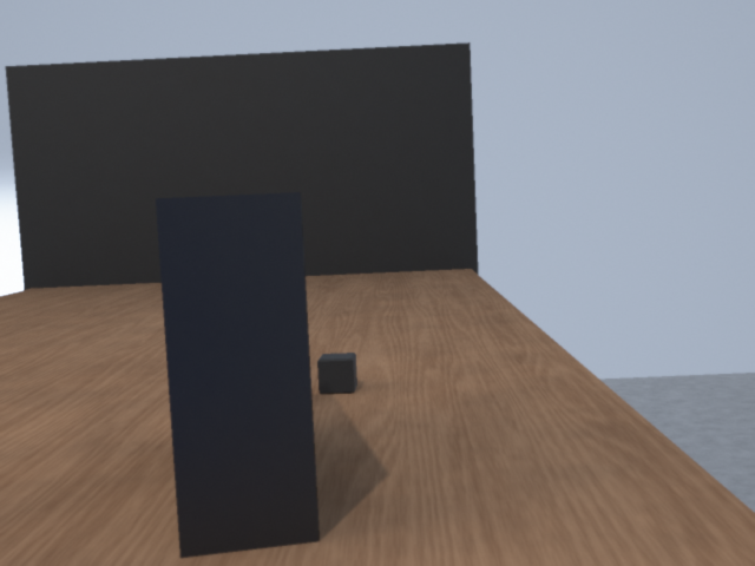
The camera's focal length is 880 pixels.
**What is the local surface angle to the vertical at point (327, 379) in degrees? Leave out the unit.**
0

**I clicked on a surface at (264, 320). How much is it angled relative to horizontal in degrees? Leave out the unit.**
90

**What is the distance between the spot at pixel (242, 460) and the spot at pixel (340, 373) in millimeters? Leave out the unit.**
246

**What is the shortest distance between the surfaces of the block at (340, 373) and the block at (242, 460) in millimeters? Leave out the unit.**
89

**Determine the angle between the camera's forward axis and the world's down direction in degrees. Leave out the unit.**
85

